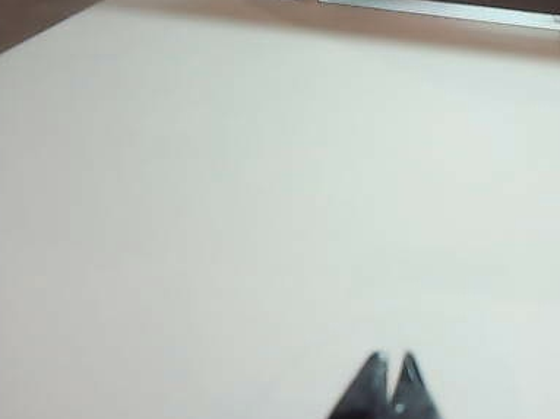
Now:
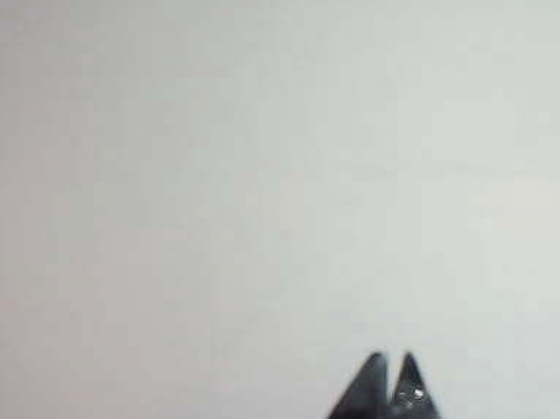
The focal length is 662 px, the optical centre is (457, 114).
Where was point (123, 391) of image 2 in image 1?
out of view
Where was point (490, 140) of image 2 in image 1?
[537, 263]
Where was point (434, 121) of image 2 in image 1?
[484, 237]
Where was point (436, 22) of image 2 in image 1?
[489, 134]
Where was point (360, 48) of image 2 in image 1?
[415, 152]
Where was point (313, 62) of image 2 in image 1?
[371, 161]
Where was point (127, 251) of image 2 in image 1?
[184, 337]
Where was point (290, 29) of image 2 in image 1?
[350, 125]
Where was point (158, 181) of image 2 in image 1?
[218, 267]
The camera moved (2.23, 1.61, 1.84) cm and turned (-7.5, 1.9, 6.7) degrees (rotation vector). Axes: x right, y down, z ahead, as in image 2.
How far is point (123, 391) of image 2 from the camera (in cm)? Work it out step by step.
In image 1: out of view, so can't triangulate
Estimated depth ≈ 24.8 cm
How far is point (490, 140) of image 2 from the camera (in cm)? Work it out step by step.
In image 1: (537, 263)
Lens distortion: small
With the camera's turn undone = (537, 263) rotated by (7.5, -1.9, -6.7) degrees = (525, 165)
Parallax in x = 525 - 490 = 35 px
Pixels from centre = 525 - 457 = 68 px
Depth = (focal length × move right - pixels from centre × move ahead) / parallax = (662 × 2.23 - 68 × 1.84) / 35 = (1476.26 - 125.12) / 35 = 1351.14 / 35 = 38.6 cm
